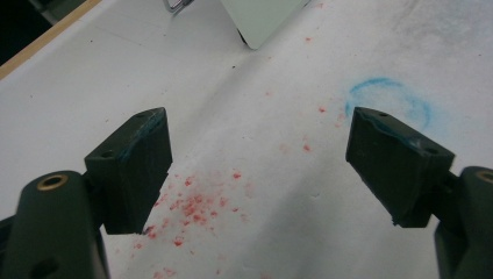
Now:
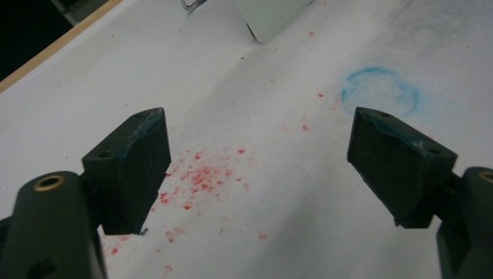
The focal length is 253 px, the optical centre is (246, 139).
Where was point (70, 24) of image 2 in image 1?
[49, 24]
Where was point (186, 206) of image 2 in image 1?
[176, 242]
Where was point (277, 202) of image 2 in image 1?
[279, 238]
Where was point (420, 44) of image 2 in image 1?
[427, 52]
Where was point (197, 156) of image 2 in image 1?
[187, 181]
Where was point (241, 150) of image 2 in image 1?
[236, 175]
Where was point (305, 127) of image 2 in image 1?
[306, 147]
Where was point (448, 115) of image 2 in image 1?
[464, 134]
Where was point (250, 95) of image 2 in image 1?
[244, 110]
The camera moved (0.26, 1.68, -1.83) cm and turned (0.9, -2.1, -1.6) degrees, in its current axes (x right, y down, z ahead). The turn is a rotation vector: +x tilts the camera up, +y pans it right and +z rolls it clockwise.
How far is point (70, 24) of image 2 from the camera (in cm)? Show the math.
Match in image 1: (49, 24)
Lens distortion: small
Corrected for the turn = (49, 24) rotated by (-0.9, 2.1, 1.6) degrees = (68, 27)
Disparity in y = 27 - 24 = 3 px, too small to triangulate
Estimated depth: about 137.2 cm
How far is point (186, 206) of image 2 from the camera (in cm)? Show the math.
Match in image 1: (176, 242)
Lens distortion: small
Corrected for the turn = (176, 242) rotated by (-0.9, 2.1, 1.6) degrees = (183, 244)
Disparity in y = 244 - 206 = 38 px
Pixels from centre = 244 - 139 = 105 px
Depth = (focal length * move down - pixels from centre * move ahead) / disparity = (253 * 1.68 - 105 * (-1.83)) / 38 = (425.04 - (-192.15)) / 38 = 617.19 / 38 = 16.2 cm
